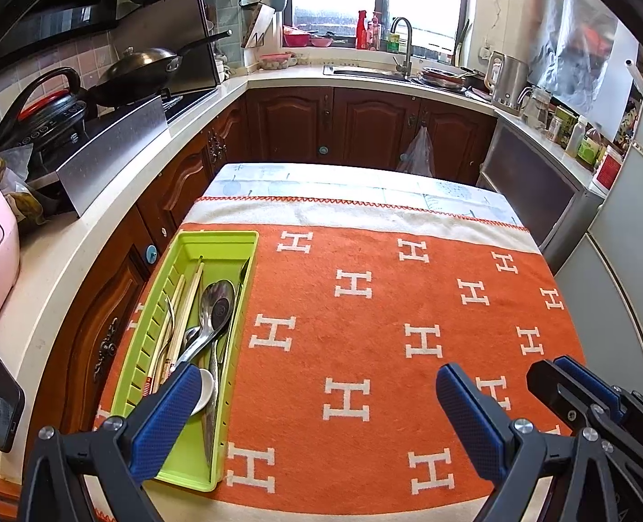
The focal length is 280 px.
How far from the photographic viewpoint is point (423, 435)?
0.223 meters

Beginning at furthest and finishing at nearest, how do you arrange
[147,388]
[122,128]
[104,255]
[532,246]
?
[532,246]
[122,128]
[104,255]
[147,388]

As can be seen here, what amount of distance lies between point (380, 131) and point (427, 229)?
83.5cm

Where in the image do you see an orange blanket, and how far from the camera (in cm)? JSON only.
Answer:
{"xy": [363, 342], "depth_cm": 29.8}

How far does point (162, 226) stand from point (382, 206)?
437 millimetres

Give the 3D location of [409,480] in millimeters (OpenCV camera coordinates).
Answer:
(85, 202, 191)

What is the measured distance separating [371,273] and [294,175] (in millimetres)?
287

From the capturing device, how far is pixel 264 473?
19.5 cm

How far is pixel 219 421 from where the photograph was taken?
0.191m

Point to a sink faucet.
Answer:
[409,45]

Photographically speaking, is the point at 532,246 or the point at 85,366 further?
the point at 532,246

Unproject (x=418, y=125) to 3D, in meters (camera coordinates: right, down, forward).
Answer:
(0.417, -0.592, 1.058)

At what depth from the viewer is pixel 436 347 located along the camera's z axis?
0.294m

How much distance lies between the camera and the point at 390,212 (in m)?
0.462

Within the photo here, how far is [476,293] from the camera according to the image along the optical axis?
0.351 m

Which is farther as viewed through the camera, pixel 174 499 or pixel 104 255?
pixel 104 255

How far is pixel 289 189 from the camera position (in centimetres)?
50.7

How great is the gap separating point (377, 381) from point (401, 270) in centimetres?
16.4

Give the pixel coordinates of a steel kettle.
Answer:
[508,81]

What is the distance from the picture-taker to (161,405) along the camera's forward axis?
0.241 ft
